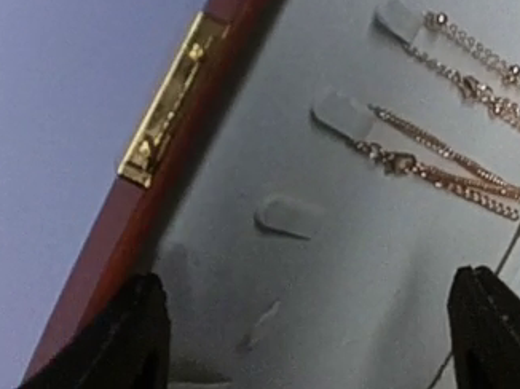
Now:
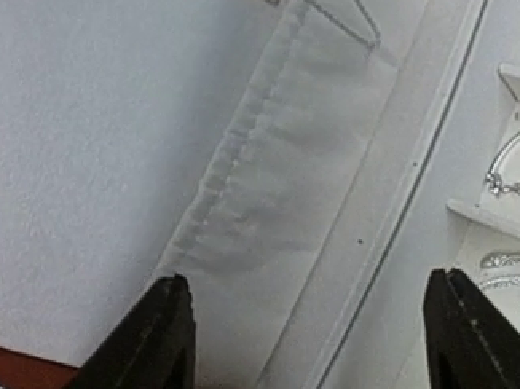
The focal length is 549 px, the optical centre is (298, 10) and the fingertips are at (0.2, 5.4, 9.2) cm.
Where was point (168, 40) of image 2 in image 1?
[432, 274]
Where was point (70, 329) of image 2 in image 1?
out of view
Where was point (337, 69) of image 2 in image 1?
out of view
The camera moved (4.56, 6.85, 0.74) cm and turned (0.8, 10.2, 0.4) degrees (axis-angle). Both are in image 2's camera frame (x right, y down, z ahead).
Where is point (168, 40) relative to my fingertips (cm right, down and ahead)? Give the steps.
Same point in image 1: (432, 274)
Lens distortion: too large to triangulate
Depth ≈ 13.5 cm
Right of the camera = (x - centre x) × depth / focal length = (168 - 298) × 13.5 / 549 = -3.2 cm
Down from the camera = (y - centre y) × depth / focal length = (40 - 10) × 13.5 / 549 = 0.7 cm
From the fingertips = (right, down, depth) - fingertips = (-3.2, 0.7, 13.5) - (0.2, 5.4, 9.2) = (-3.4, -4.7, 4.3) cm
Between the fingers? no
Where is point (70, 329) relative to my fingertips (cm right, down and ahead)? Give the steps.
Same point in image 1: out of view, so can't triangulate
Depth ≈ 11.9 cm
Right of the camera ≈ -6.0 cm
Down from the camera ≈ 8.4 cm
From the fingertips = (right, down, depth) - fingertips = (-6.0, 8.4, 11.9) - (0.2, 5.4, 9.2) = (-6.2, 3.0, 2.7) cm
Between the fingers? no
